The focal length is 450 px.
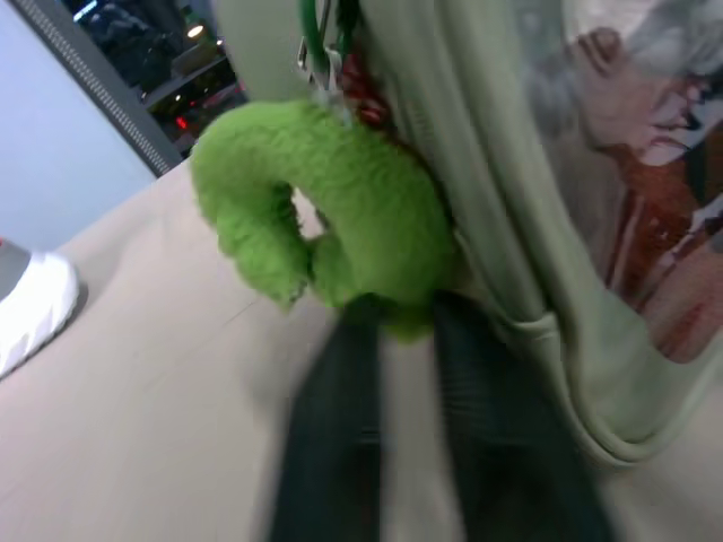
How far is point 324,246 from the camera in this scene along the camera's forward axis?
118 millimetres

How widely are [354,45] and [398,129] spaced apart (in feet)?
0.05

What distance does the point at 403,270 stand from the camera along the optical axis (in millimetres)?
90

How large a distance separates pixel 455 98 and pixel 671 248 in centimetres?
7.1

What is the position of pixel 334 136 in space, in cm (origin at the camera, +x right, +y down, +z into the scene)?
(-0.5, -2.6, 8.6)

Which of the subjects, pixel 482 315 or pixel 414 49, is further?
pixel 482 315

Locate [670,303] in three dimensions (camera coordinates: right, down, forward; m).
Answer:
(0.076, 0.008, 0.108)

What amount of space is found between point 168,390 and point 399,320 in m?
0.17

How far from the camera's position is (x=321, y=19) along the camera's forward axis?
0.262 feet

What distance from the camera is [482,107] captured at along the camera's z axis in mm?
65

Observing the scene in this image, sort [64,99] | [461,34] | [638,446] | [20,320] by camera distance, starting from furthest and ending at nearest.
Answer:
1. [64,99]
2. [20,320]
3. [638,446]
4. [461,34]

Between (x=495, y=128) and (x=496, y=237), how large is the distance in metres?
0.02

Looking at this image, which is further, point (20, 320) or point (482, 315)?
point (20, 320)

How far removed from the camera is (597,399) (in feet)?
0.31

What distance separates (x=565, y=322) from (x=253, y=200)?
0.243ft

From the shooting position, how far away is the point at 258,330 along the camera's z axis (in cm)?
23.1

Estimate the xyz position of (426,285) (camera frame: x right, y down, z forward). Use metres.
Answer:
(0.013, 0.003, 0.092)

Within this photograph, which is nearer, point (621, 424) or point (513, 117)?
point (513, 117)

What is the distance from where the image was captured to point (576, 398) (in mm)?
87

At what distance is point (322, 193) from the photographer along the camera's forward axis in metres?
0.09

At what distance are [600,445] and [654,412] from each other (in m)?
0.02

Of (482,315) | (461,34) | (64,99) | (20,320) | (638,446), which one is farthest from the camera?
(64,99)

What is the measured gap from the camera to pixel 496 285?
0.08 m
